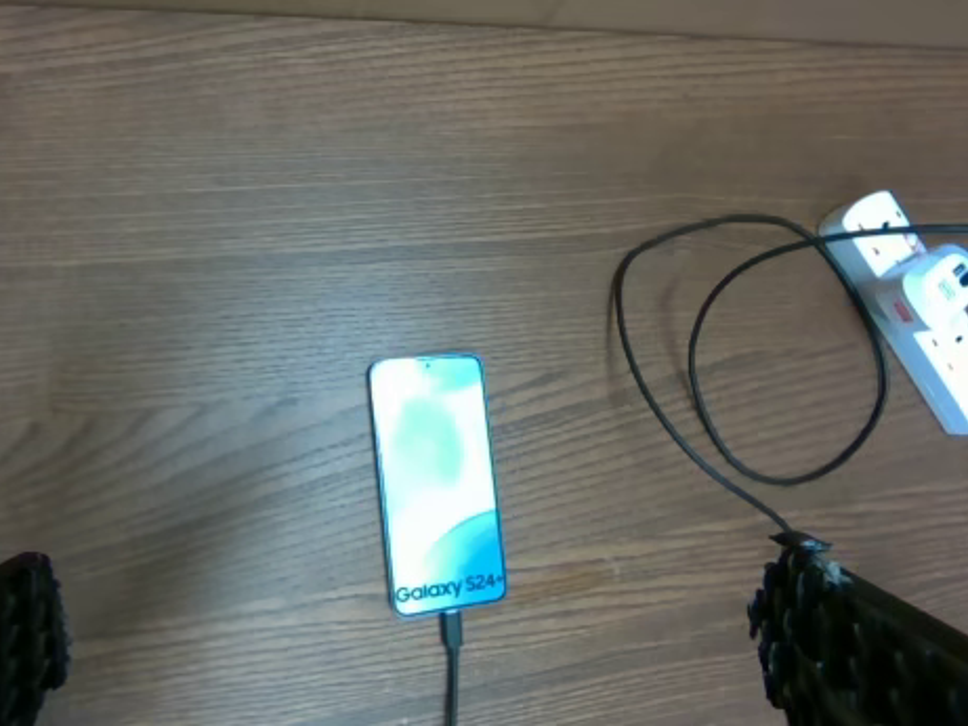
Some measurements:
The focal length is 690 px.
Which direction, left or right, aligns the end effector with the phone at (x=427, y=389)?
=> right
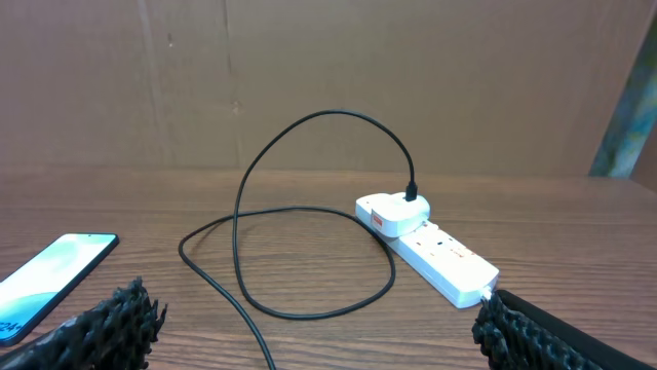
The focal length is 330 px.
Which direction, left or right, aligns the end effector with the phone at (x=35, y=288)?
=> left
